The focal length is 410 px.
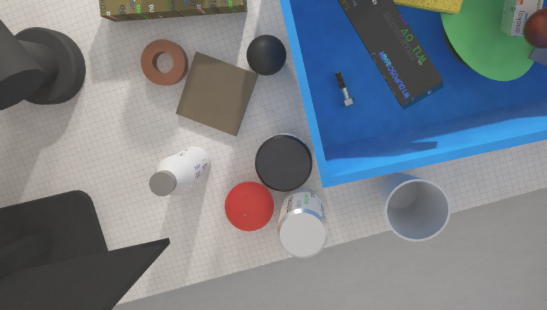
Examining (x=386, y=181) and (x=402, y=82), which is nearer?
(x=402, y=82)

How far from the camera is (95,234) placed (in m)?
0.664

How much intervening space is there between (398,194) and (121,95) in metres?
0.452

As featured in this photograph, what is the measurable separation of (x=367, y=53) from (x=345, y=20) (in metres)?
0.057

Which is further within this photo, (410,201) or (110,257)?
(410,201)

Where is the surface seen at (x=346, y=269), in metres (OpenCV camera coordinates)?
(0.186, 0.293, 1.051)

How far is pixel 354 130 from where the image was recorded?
615 mm

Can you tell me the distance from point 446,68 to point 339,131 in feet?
0.577

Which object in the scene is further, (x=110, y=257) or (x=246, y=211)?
(x=246, y=211)

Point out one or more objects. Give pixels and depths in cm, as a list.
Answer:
- ball (266,55): 55.5 cm
- can (302,223): 51.9 cm

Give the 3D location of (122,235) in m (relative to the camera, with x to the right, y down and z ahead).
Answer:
(-0.246, 0.131, 0.671)

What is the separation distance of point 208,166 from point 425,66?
34.7 cm

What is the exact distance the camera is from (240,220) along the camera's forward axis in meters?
0.583

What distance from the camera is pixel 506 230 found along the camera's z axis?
98.6cm

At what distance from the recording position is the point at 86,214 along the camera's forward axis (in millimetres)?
660

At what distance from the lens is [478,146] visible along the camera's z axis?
15.49 inches

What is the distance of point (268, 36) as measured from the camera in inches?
22.25

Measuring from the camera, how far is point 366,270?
101.4cm
